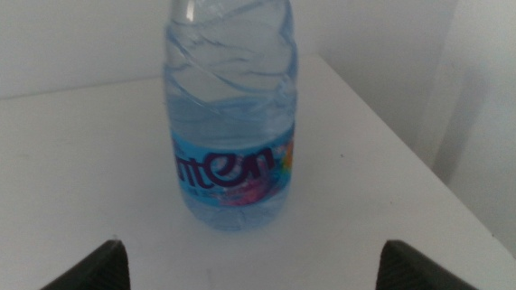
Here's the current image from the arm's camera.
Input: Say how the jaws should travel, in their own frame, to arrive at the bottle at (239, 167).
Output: 0.3 cm left, then 0.3 cm up, then 7.5 cm forward
